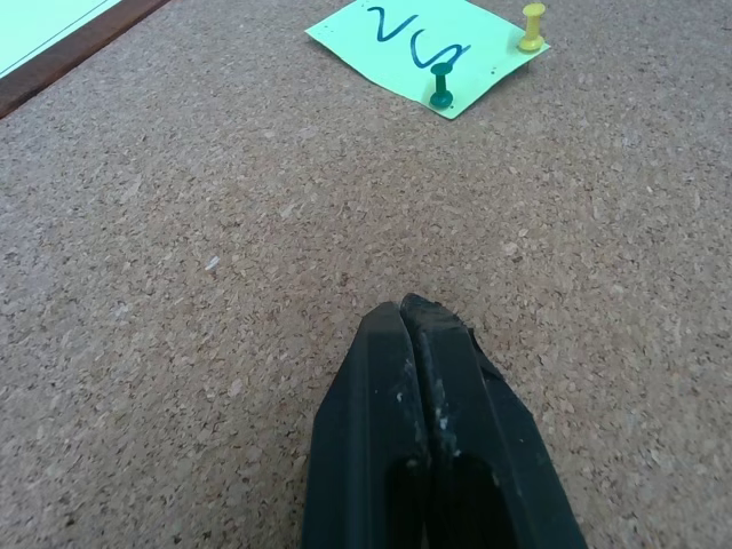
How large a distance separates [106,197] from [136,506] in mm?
92

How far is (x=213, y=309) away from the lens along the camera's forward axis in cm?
11.2

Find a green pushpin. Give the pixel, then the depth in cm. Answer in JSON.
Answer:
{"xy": [442, 86], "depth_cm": 15.5}

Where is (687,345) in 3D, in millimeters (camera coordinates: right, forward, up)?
(73, 101, -16)

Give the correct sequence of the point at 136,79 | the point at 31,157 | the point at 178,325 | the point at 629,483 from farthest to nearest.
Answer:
the point at 136,79
the point at 31,157
the point at 178,325
the point at 629,483

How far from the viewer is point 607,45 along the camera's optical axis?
0.574 feet

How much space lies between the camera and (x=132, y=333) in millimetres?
109

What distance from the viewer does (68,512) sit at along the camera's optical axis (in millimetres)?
86

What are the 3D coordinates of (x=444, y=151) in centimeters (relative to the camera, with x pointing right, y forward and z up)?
(2.5, 14.2, 4.0)

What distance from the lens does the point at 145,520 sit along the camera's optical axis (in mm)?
85

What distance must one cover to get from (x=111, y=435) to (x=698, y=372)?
12.7cm

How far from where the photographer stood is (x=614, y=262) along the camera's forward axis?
115 mm

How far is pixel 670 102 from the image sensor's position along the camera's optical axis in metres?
0.15

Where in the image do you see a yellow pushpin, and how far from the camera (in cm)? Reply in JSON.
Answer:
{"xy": [533, 26], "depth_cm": 16.1}

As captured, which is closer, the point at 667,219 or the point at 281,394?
the point at 281,394

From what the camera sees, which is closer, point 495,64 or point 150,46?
point 495,64

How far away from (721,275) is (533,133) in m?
0.07

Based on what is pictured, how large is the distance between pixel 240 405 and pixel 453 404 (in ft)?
0.17

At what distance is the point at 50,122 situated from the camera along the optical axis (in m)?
0.16
